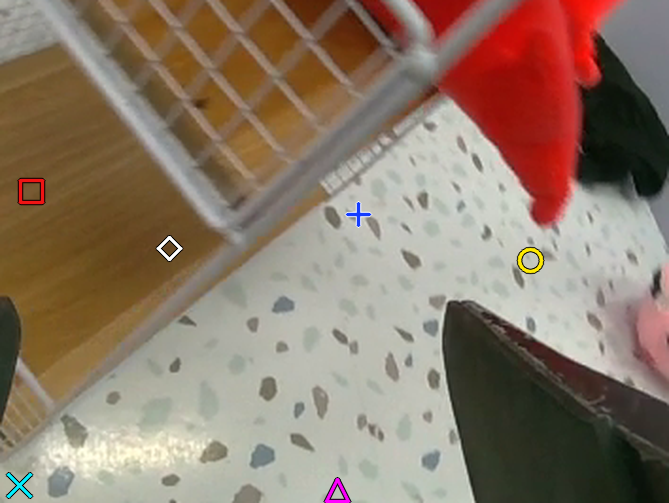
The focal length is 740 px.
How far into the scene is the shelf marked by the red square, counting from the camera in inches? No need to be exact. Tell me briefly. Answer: Around 16 inches.
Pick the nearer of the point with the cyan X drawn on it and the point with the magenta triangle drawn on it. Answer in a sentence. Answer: The nearer one is the point with the cyan X drawn on it.
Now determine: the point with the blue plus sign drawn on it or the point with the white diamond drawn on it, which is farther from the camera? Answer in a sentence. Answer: My answer is the point with the blue plus sign drawn on it.
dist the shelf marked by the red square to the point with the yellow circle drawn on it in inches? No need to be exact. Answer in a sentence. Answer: It's about 18 inches.
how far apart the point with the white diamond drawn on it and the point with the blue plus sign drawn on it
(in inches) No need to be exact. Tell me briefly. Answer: approx 7 inches
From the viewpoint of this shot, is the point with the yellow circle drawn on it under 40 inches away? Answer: Yes.
